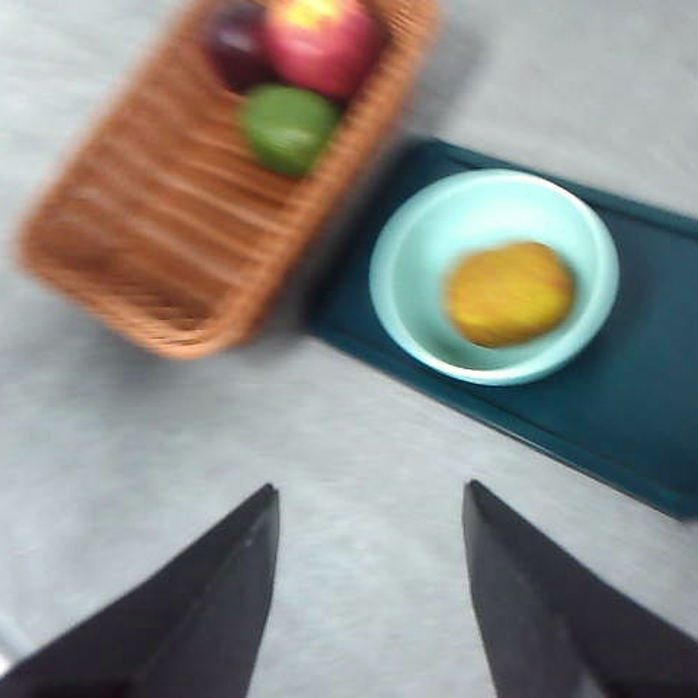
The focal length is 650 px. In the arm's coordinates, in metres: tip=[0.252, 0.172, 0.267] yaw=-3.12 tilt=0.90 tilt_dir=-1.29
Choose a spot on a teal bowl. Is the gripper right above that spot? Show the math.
Teal bowl: at (483, 210)
Going straight down, the gripper lands at: (515, 625)
Gap right in the image ≈ 0.010 m (measured parallel to the ground, though from here the point appears left of the landing spot)
Gap up in the image ≈ 0.218 m
Image right, in the arm's axes = (cos(yaw), sin(yaw)) = (cos(-3.12), sin(-3.12)) = (-1.000, -0.022)
Image up, in the arm's axes = (-sin(yaw), cos(yaw)) = (0.022, -1.000)
Move = gap right × image right + gap up × image up = 0.010 × (-1.000, -0.022) + 0.218 × (0.022, -1.000) = (-0.005, -0.218) m
Goal = tip + move = (0.252, 0.172) + (-0.005, -0.218) = (0.247, -0.046) m
Length of the move = √((-0.005)² + (-0.218)²) = 0.218 m
Lined up (within 0.02 m)? 0.218 ≥ 0.02, so no
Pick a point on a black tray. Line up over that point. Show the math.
Black tray: at (662, 410)
Going straight down, the gripper lands at: (515, 625)
Gap right in the image ≈ 0.087 m
Gap up in the image ≈ 0.102 m
Image right, in the arm's axes = (cos(yaw), sin(yaw)) = (cos(-3.12), sin(-3.12)) = (-1.000, -0.022)
Image up, in the arm's axes = (-sin(yaw), cos(yaw)) = (0.022, -1.000)
Move = gap right × image right + gap up × image up = 0.087 × (-1.000, -0.022) + 0.102 × (0.022, -1.000) = (-0.085, -0.104) m
Goal = tip + move = (0.252, 0.172) + (-0.085, -0.104) = (0.167, 0.068) m
Length of the move = √((-0.085)² + (-0.104)²) = 0.134 m
Lined up to begin with (within 0.02 m)? 0.134 ≥ 0.02, so no
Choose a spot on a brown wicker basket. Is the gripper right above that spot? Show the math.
Brown wicker basket: at (163, 229)
Going straight down, the gripper lands at: (515, 625)
Gap right in the image ≈ -0.224 m
Gap up in the image ≈ 0.271 m
Image right, in the arm's axes = (cos(yaw), sin(yaw)) = (cos(-3.12), sin(-3.12)) = (-1.000, -0.022)
Image up, in the arm's axes = (-sin(yaw), cos(yaw)) = (0.022, -1.000)
Move = gap right × image right + gap up × image up = -0.224 × (-1.000, -0.022) + 0.271 × (0.022, -1.000) = (0.230, -0.266) m
Goal = tip + move = (0.252, 0.172) + (0.230, -0.266) = (0.482, -0.094) m
Length of the move = √(0.230² + (-0.266)²) = 0.352 m
Lined up (within 0.02 m)? 0.352 ≥ 0.02, so no
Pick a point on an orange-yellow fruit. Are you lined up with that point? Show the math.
Orange-yellow fruit: at (512, 291)
Going straight down, the gripper lands at: (515, 625)
Gap right in the image ≈ 0.020 m
Gap up in the image ≈ 0.157 m
Image right, in the arm's axes = (cos(yaw), sin(yaw)) = (cos(-3.12), sin(-3.12)) = (-1.000, -0.022)
Image up, in the arm's axes = (-sin(yaw), cos(yaw)) = (0.022, -1.000)
Move = gap right × image right + gap up × image up = 0.020 × (-1.000, -0.022) + 0.157 × (0.022, -1.000) = (-0.017, -0.157) m
Goal = tip + move = (0.252, 0.172) + (-0.017, -0.157) = (0.235, 0.015) m
Length of the move = √((-0.017)² + (-0.157)²) = 0.158 m
Lined up (within 0.02 m)? 0.158 ≥ 0.02, so no
